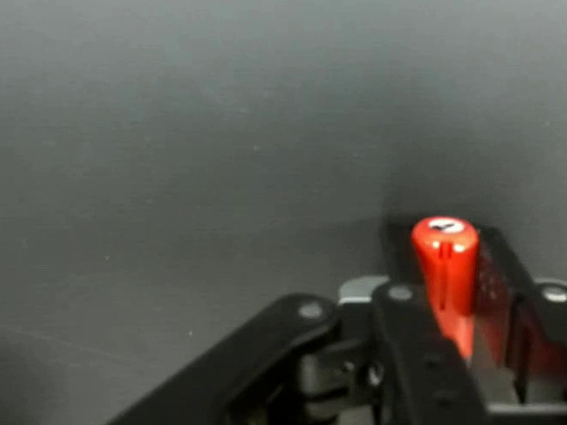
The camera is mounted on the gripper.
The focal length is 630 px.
the point at [371, 398] vs the point at [189, 8] farther: the point at [189, 8]
the point at [233, 35] observed depth: 16 cm
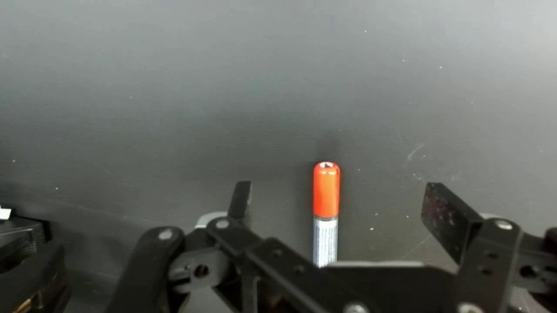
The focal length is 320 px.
the point at [462, 93] observed depth: 21 cm
